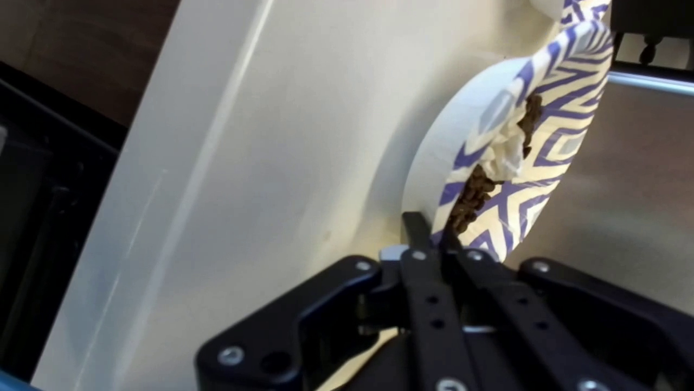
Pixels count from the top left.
Q: The point at <503, 209> is it farther from camera than the point at <615, 218>?
Options: No | Yes
A: No
Q: What's the depth to the point at <98, 249>?
Options: 12.0 cm | 23.8 cm
A: 12.0 cm
Q: The point at <458, 75> is how far from the camera?
Options: 48.7 cm | 76.5 cm | 19.7 cm | 31.0 cm
A: 19.7 cm
Q: depth of the point at <359, 325>
Options: 6.7 cm | 22.7 cm | 41.8 cm | 12.3 cm
A: 12.3 cm
Q: Depth ordering question: the point at <115, 203> in front of the point at <417, 176> relative to the camera?
Options: No | Yes
A: Yes
Q: Using depth, how far is the point at <359, 325> from the point at <115, 203>?
Options: 8.3 cm | 15.9 cm
A: 8.3 cm
